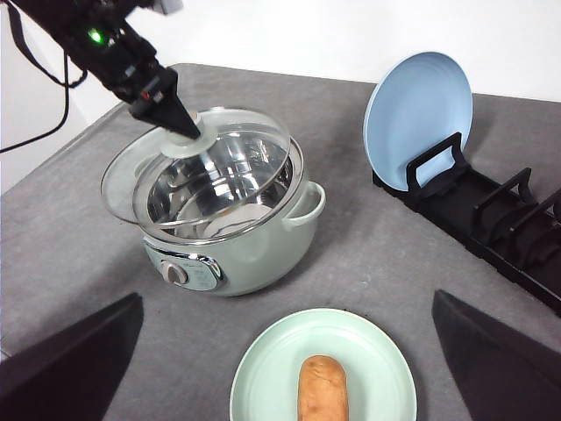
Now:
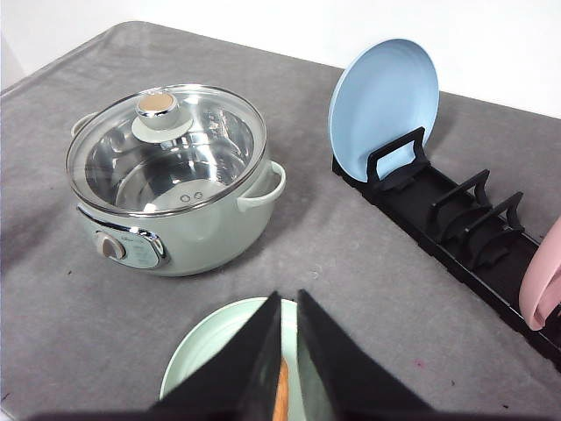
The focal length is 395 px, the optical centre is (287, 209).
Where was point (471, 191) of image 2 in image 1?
[514, 190]
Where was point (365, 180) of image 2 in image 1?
[405, 189]
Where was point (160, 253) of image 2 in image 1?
[218, 275]
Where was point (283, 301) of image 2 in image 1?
[336, 311]
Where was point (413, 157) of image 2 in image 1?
[452, 162]
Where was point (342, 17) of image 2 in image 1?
[369, 34]
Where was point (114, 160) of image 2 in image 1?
[170, 194]
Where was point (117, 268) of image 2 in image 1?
[181, 292]
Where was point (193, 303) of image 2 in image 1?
[251, 319]
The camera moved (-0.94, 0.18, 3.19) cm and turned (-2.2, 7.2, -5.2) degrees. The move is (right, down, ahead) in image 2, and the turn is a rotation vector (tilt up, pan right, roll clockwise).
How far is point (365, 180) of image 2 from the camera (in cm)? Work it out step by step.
Same point in image 1: (405, 189)
Lens distortion: small
Corrected for the turn = (405, 189) rotated by (2.2, -7.2, 5.2) degrees = (355, 183)
Parallax in x = 355 - 365 = -10 px
Pixels from centre = 355 - 287 = 68 px
Depth = (focal length * move right - pixels from centre * move ahead) / parallax = (395 * (-0.94) - 68 * 3.19) / (-10) = (-371.3 - 216.92) / (-10) = -588.22 / (-10) = 58.8 cm
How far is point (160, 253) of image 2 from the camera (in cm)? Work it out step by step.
Same point in image 1: (218, 275)
Lens distortion: small
Corrected for the turn = (218, 275) rotated by (2.2, -7.2, 5.2) degrees = (161, 252)
Parallax in x = 161 - 160 = 1 px, too small to triangulate
Depth: about 43.8 cm
